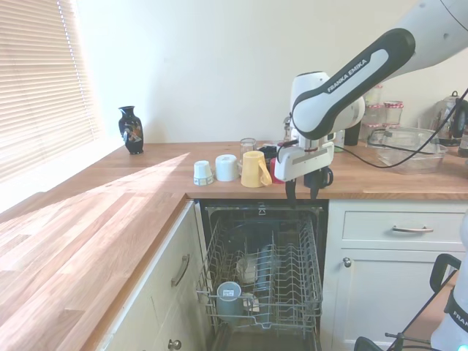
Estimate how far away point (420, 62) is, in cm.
47.6
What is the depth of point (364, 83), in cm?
50.6
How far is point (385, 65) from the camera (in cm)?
47.8
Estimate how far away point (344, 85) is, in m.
0.53
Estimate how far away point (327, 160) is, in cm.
81.3
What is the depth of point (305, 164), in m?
0.76
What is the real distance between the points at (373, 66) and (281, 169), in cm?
31.0
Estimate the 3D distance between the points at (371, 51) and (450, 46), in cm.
11.3
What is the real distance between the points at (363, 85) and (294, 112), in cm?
14.6
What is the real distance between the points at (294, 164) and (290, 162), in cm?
1.6
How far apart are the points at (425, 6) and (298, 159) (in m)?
0.39
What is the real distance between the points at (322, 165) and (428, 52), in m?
0.39
